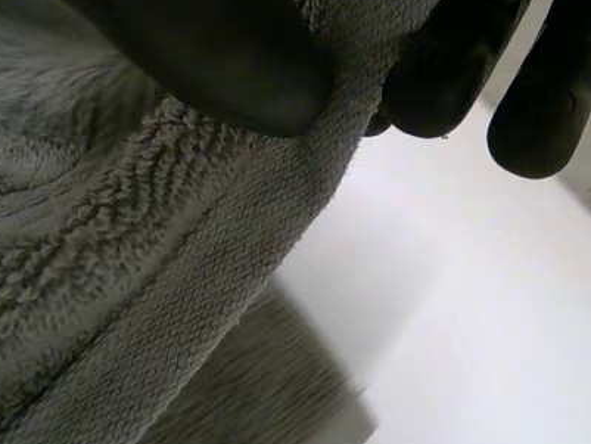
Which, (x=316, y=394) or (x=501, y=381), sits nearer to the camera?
(x=316, y=394)

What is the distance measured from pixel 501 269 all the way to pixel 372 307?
137 millimetres

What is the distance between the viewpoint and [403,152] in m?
0.405

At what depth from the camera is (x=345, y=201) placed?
326 mm

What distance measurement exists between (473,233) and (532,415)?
12.7cm

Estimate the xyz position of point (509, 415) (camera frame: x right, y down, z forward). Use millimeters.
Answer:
(104, 93, 279)

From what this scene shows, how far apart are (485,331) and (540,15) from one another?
363 mm

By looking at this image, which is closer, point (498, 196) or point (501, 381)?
point (501, 381)

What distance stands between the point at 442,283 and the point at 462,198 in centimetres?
10.9

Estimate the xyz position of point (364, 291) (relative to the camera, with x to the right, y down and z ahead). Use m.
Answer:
(0.034, 0.033, 0.281)

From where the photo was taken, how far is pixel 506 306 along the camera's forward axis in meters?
0.343

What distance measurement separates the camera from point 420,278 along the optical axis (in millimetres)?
313

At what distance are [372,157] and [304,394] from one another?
19.3 centimetres

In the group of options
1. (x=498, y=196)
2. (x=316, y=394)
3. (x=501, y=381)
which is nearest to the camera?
(x=316, y=394)

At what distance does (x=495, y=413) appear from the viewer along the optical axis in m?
0.275

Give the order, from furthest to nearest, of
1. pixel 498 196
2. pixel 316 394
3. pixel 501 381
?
1. pixel 498 196
2. pixel 501 381
3. pixel 316 394

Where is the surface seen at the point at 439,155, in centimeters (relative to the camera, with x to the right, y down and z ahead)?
(11.2, -5.1, 43.9)

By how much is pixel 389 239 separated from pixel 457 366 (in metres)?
0.078

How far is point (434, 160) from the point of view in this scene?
1.395 feet

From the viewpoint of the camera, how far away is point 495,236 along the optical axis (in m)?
0.395

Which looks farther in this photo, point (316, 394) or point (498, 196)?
point (498, 196)

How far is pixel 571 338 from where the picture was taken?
0.363 metres

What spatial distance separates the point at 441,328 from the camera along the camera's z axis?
11.54 inches
